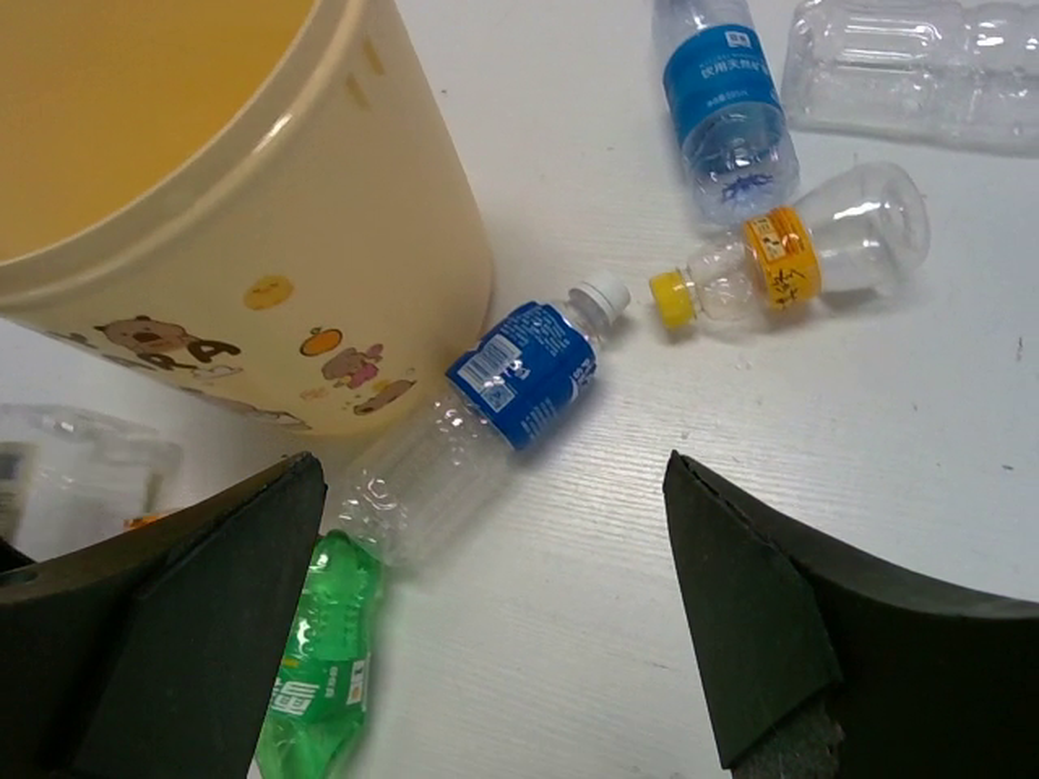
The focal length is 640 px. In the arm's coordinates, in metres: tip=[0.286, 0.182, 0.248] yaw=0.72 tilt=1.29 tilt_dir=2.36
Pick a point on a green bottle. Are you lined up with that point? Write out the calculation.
Green bottle: pixel (315, 666)
Going straight down, the gripper lands at: (608, 581)
Gap right in the image ≈ -0.148 m
Gap up in the image ≈ -0.046 m
Image right, in the arm's axes = (cos(yaw), sin(yaw)) = (cos(0.72), sin(0.72)) = (0.752, 0.659)
Image up, in the arm's axes = (-sin(yaw), cos(yaw)) = (-0.659, 0.752)
Move = gap right × image right + gap up × image up = -0.148 × (0.752, 0.659) + (-0.046) × (-0.659, 0.752) = (-0.081, -0.132) m
New position = tip + move = (0.286, 0.182) + (-0.081, -0.132) = (0.205, 0.050) m
Distance to move = √((-0.081)² + (-0.132)²) = 0.155 m
Lined up (within 0.02 m)? 0.155 ≥ 0.02, so no
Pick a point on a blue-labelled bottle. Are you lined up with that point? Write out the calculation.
Blue-labelled bottle: pixel (520, 374)
Going straight down, the gripper lands at: (608, 581)
Gap right in the image ≈ -0.034 m
Gap up in the image ≈ 0.101 m
Image right, in the arm's axes = (cos(yaw), sin(yaw)) = (cos(0.72), sin(0.72)) = (0.752, 0.659)
Image up, in the arm's axes = (-sin(yaw), cos(yaw)) = (-0.659, 0.752)
Move = gap right × image right + gap up × image up = -0.034 × (0.752, 0.659) + 0.101 × (-0.659, 0.752) = (-0.092, 0.054) m
New position = tip + move = (0.286, 0.182) + (-0.092, 0.054) = (0.194, 0.236) m
Distance to move = √((-0.092)² + 0.054²) = 0.107 m
Lined up (within 0.02 m)? 0.107 ≥ 0.02, so no
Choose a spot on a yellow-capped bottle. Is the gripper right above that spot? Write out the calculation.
Yellow-capped bottle: pixel (780, 258)
Going straight down, the gripper lands at: (608, 581)
Gap right in the image ≈ 0.107 m
Gap up in the image ≈ 0.159 m
Image right, in the arm's axes = (cos(yaw), sin(yaw)) = (cos(0.72), sin(0.72)) = (0.752, 0.659)
Image up, in the arm's axes = (-sin(yaw), cos(yaw)) = (-0.659, 0.752)
Move = gap right × image right + gap up × image up = 0.107 × (0.752, 0.659) + 0.159 × (-0.659, 0.752) = (-0.024, 0.190) m
New position = tip + move = (0.286, 0.182) + (-0.024, 0.190) = (0.262, 0.372) m
Distance to move = √((-0.024)² + 0.190²) = 0.192 m
Lined up (within 0.02 m)? 0.192 ≥ 0.02, so no
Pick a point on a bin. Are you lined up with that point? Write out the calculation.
Bin: pixel (242, 211)
Going straight down, the gripper lands at: (608, 581)
Gap right in the image ≈ -0.092 m
Gap up in the image ≈ 0.098 m
Image right, in the arm's axes = (cos(yaw), sin(yaw)) = (cos(0.72), sin(0.72)) = (0.752, 0.659)
Image up, in the arm's axes = (-sin(yaw), cos(yaw)) = (-0.659, 0.752)
Move = gap right × image right + gap up × image up = -0.092 × (0.752, 0.659) + 0.098 × (-0.659, 0.752) = (-0.134, 0.013) m
New position = tip + move = (0.286, 0.182) + (-0.134, 0.013) = (0.152, 0.195) m
Distance to move = √((-0.134)² + 0.013²) = 0.135 m
Lined up (within 0.02 m)? 0.135 ≥ 0.02, so no
